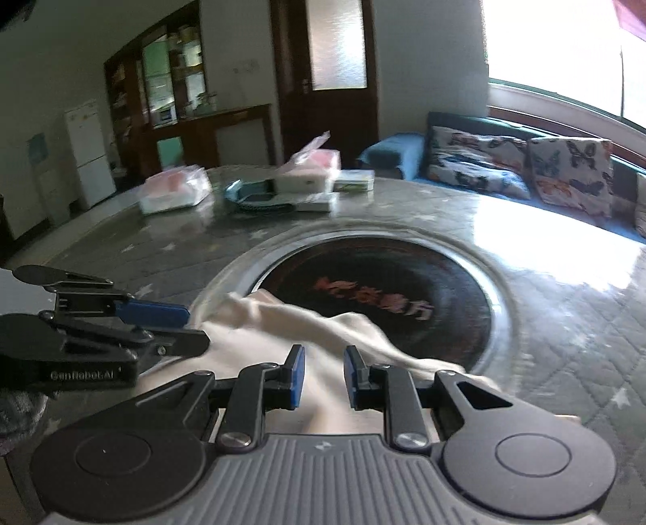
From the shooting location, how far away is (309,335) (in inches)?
8.56

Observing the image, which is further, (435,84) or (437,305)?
(435,84)

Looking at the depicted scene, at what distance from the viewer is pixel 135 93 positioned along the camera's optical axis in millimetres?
2984

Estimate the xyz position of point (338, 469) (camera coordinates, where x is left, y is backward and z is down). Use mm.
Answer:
(-3, -48, 36)

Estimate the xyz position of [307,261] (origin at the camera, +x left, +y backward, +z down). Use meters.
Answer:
(0.019, -0.338, -0.022)

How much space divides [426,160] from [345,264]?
159.7 centimetres

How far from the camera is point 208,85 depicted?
2.330m

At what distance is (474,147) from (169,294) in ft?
6.012

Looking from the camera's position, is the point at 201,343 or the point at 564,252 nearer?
the point at 201,343

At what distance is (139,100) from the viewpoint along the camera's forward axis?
3063 millimetres

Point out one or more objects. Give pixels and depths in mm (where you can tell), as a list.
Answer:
- blue tray [251, 198]
- tissue box [309, 171]: 454 mm
- round black inset [403, 290]: 284 mm

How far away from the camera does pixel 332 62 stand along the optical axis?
6.875ft

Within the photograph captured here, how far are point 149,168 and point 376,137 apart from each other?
328.2cm

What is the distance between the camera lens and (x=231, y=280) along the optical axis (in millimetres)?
313

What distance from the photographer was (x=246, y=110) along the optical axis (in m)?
2.098

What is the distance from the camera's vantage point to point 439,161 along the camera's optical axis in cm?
153.6

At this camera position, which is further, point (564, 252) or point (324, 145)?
point (324, 145)

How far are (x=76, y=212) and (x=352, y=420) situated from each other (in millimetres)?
4744
